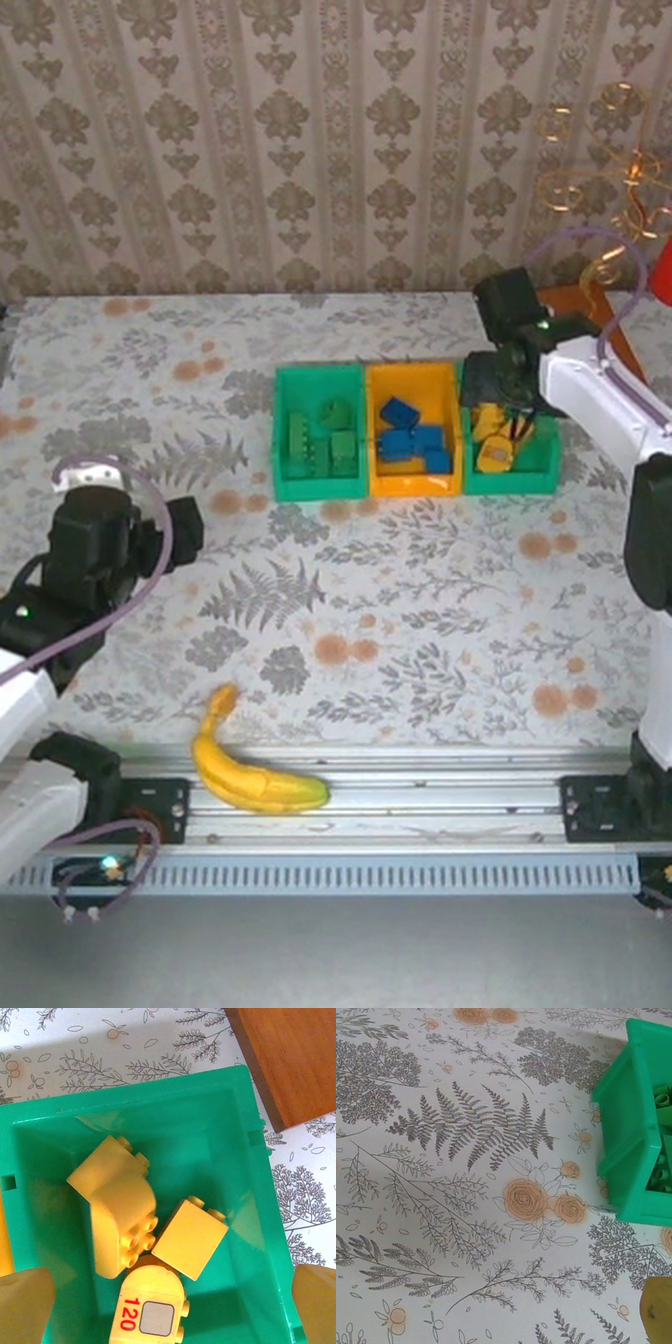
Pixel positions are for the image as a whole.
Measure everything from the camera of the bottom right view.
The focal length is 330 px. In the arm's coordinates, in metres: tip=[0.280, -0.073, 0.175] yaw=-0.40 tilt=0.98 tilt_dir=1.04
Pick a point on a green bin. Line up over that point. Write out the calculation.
Green bin: at (623, 1132)
Spot straight below the gripper: (430, 1335)
Gap right in the image: about 0.160 m
Gap up in the image: about 0.162 m
Image right, in the arm's axes = (cos(yaw), sin(yaw)) = (cos(-0.40), sin(-0.40)) = (0.921, -0.389)
Image up, in the arm's axes = (-sin(yaw), cos(yaw)) = (0.389, 0.921)
Move = gap right * image right + gap up * image up = 0.160 * (0.921, -0.389) + 0.162 * (0.389, 0.921) = (0.210, 0.087) m
New position = tip + move = (0.280, -0.073) + (0.210, 0.087) = (0.490, 0.014) m
Length of the move = sqrt(0.210^2 + 0.087^2) = 0.227 m
Lined up to begin with (within 0.02 m)? 0.227 >= 0.02, so no
